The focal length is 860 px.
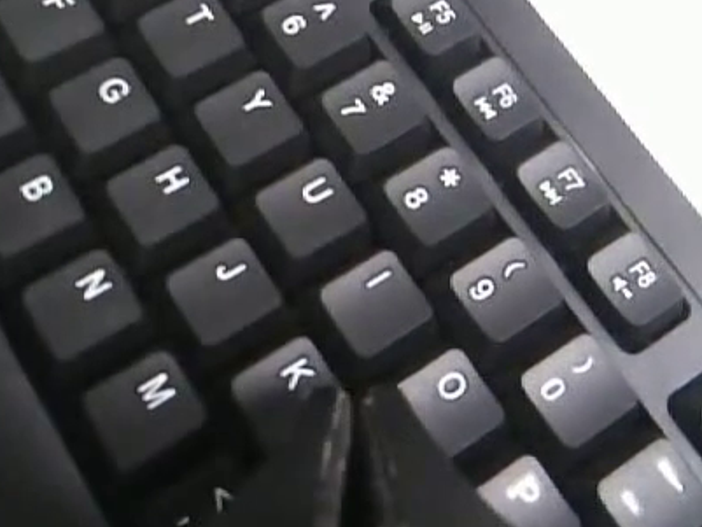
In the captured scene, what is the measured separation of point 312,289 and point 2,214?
0.164 ft

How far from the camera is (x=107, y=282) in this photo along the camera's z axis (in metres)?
0.134

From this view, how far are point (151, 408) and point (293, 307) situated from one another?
0.087ft

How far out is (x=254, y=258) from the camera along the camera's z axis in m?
0.137

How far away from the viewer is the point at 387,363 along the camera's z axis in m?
0.134

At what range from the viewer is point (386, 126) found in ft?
0.478

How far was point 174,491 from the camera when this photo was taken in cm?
12.6

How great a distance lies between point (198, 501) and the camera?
126mm

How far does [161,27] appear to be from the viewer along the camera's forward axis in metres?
0.147

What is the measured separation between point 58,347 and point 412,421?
58 mm

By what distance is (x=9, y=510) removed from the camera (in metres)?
0.124

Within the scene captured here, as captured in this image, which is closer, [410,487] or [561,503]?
[410,487]

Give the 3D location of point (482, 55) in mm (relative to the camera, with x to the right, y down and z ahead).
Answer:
(23, -37, 154)

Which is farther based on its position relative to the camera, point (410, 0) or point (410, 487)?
point (410, 0)

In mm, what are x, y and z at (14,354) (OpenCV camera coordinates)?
(-51, 14, 130)

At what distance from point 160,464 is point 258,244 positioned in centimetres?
3.7

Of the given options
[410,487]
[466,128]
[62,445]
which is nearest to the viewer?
[410,487]

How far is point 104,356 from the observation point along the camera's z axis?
131mm

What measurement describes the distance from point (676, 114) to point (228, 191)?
0.320 ft

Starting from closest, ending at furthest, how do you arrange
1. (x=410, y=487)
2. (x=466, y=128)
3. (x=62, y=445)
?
(x=410, y=487) → (x=62, y=445) → (x=466, y=128)

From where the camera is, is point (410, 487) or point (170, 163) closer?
point (410, 487)

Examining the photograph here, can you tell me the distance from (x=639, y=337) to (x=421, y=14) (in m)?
0.066

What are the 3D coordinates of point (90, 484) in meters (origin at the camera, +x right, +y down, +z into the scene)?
(-0.038, 0.032, 0.126)
